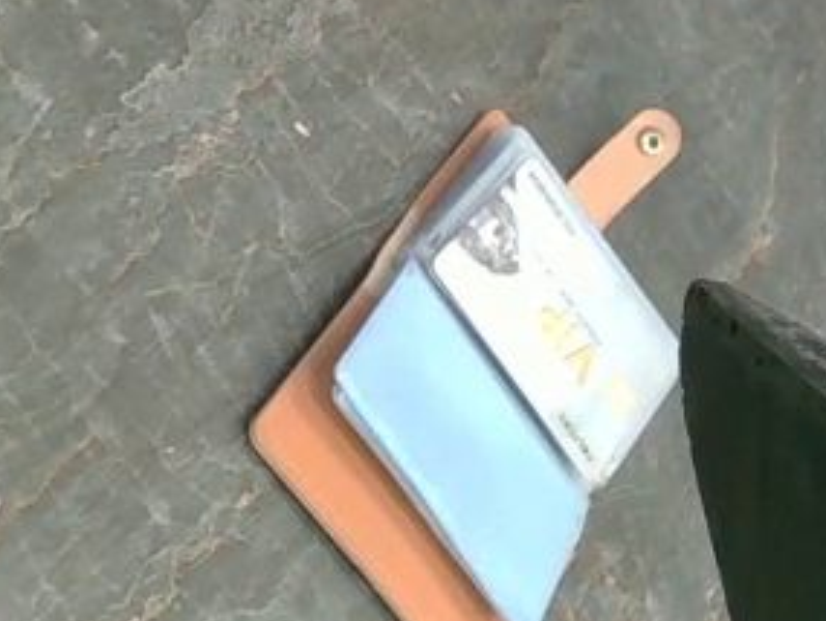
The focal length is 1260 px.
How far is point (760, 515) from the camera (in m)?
0.120
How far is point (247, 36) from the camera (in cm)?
36.2
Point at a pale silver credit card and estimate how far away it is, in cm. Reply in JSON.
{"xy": [543, 294], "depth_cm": 37.7}
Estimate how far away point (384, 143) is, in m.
0.385
